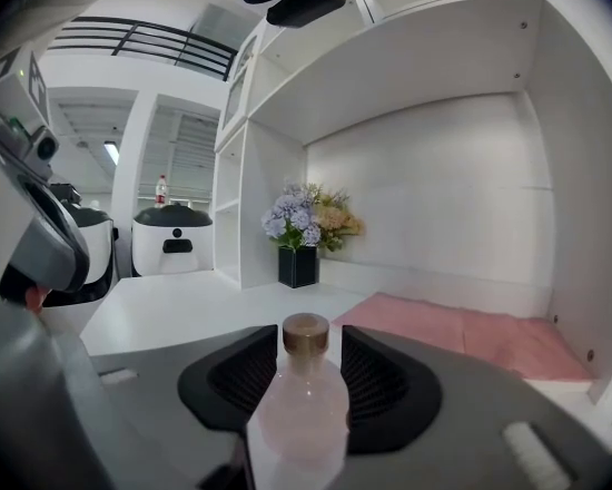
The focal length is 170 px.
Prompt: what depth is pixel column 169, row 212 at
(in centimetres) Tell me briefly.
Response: Estimated at 78.6 cm.

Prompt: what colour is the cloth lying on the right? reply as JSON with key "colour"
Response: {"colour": "pink"}

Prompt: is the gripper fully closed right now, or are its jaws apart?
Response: The jaws are apart, with a bottle between them.

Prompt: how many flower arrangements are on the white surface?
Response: There is one flower arrangement.

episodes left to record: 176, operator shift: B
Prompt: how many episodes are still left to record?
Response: There are 176 episodes left to record.

